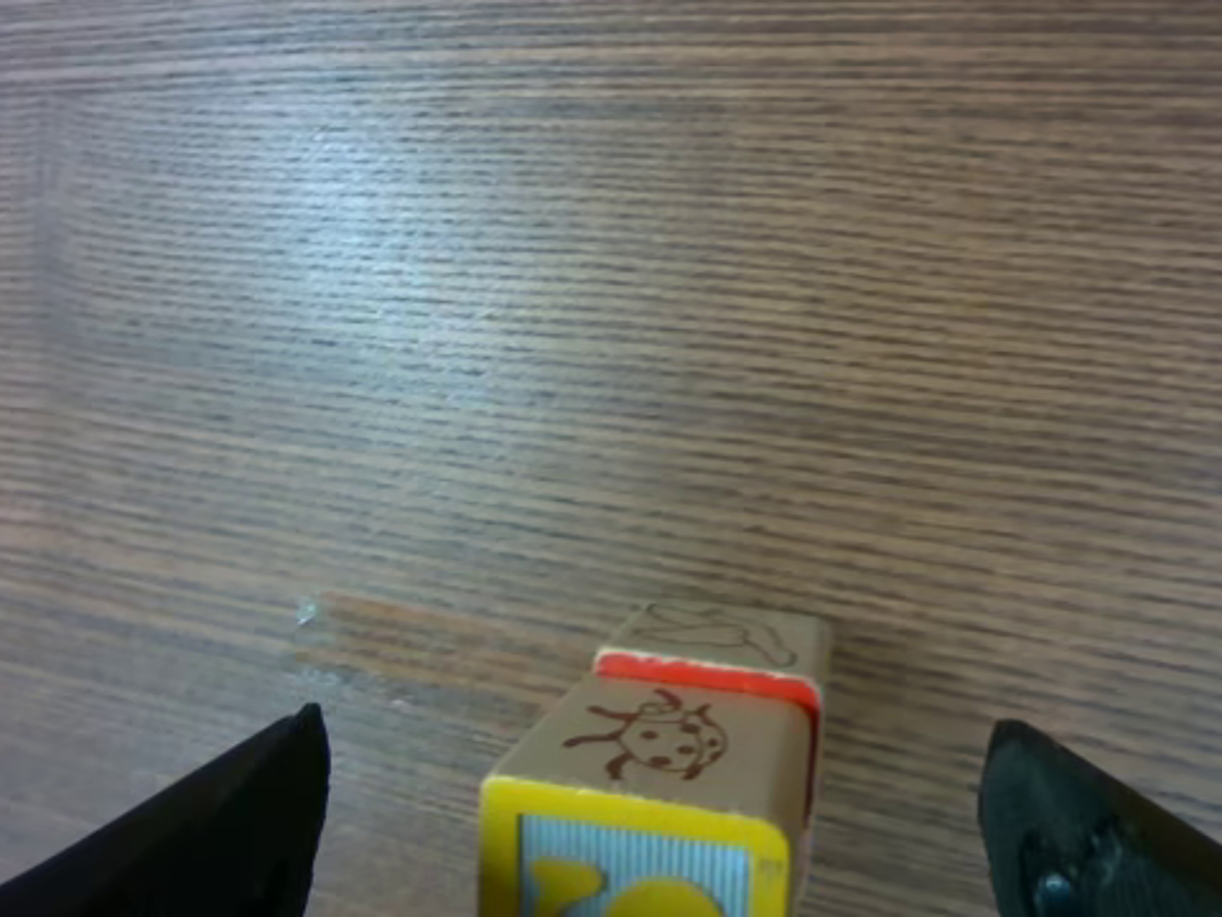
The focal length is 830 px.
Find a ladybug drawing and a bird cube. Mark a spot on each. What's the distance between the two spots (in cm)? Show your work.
Ladybug drawing: pixel (670, 739), depth: about 8.8 cm
Bird cube: pixel (647, 790), depth: about 7.7 cm
Gap in the image plane: about 0.3 cm
Depth gap = 8.8 - 7.7 = 1.1 cm
Total distance = sqrt(gap in the image plane^2 + depth gap^2) = sqrt(0.3^2 + 1.1^2) = 1.1 cm
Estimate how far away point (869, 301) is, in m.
0.126
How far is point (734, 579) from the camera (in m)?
0.134
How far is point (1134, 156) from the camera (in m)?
0.116
